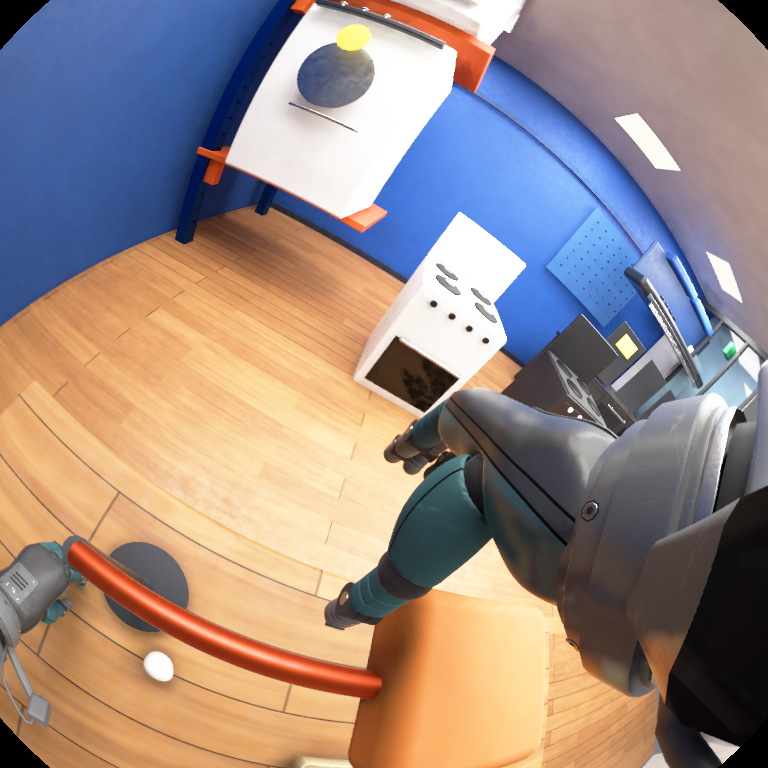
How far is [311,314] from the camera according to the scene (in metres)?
2.335

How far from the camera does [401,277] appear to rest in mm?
3823

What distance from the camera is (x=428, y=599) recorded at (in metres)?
0.136

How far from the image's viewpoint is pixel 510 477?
66 mm

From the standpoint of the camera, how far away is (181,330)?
153.8 centimetres

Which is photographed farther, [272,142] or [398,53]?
[272,142]

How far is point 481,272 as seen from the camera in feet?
6.711

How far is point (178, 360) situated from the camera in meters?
1.412

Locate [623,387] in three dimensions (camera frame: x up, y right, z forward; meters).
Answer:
(-0.042, 2.903, 2.930)

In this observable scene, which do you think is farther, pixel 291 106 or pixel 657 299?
pixel 657 299

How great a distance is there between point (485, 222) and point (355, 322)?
213.8 centimetres

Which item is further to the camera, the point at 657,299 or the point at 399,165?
the point at 399,165

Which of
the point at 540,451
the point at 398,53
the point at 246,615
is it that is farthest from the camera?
the point at 398,53

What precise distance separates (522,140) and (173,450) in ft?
13.853

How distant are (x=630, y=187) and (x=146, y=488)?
15.865 feet

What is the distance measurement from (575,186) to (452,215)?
64.73 inches

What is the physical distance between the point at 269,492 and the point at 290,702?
3.636 ft

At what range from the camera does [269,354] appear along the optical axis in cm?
182.4

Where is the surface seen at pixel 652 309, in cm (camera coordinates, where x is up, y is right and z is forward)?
(79.9, 287.8, 233.0)

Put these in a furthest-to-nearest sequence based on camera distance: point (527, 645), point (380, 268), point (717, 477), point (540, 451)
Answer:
point (380, 268), point (527, 645), point (540, 451), point (717, 477)

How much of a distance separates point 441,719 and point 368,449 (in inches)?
67.04

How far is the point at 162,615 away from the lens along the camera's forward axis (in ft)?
0.295

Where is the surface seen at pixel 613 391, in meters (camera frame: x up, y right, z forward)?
(-0.103, 3.162, 3.407)
